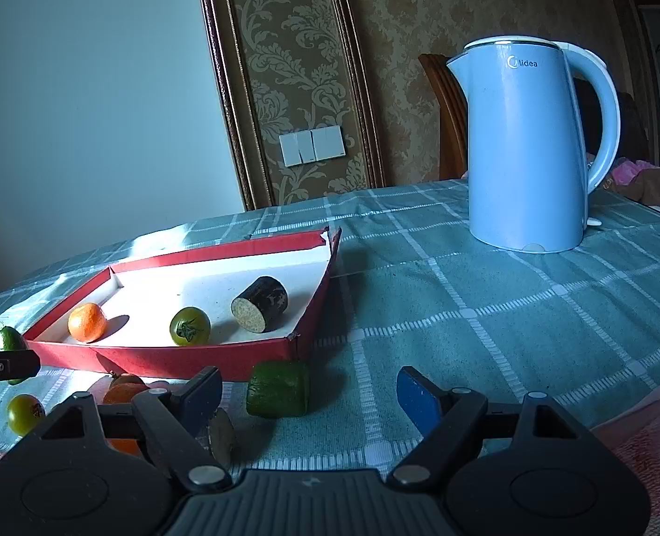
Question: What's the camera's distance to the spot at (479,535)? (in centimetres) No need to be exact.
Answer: 4

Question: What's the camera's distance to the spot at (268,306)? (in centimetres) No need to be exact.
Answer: 26

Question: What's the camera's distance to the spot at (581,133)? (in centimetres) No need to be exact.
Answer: 29

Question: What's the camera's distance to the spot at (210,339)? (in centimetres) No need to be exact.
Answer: 27

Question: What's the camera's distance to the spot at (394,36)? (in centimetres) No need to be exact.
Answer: 93

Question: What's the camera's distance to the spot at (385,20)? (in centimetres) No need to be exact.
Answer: 90

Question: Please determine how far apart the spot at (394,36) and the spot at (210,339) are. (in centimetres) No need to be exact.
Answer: 108

